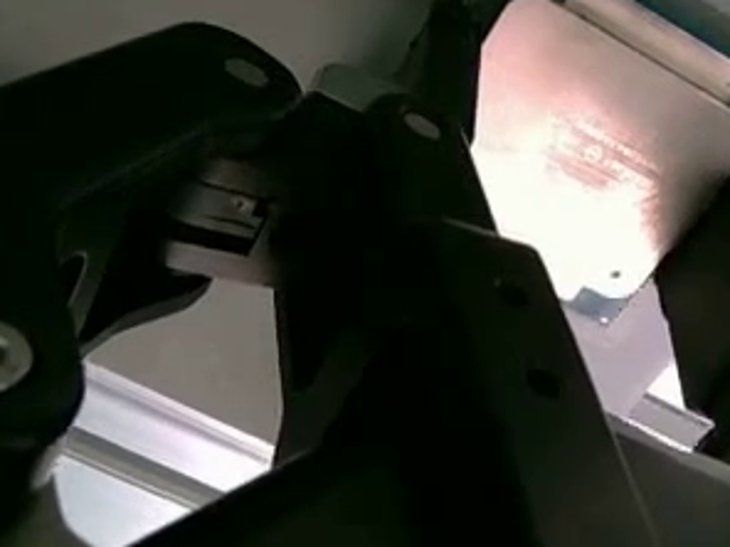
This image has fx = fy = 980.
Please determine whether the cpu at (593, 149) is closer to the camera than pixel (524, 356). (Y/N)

N.

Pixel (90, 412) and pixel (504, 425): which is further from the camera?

Pixel (90, 412).

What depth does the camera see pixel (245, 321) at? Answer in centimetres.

19.8 centimeters.

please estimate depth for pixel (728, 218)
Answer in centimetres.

13.8 centimeters.

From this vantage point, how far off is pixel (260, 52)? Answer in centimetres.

11.4 centimeters.

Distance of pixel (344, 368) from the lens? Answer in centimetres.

9.7 centimeters.

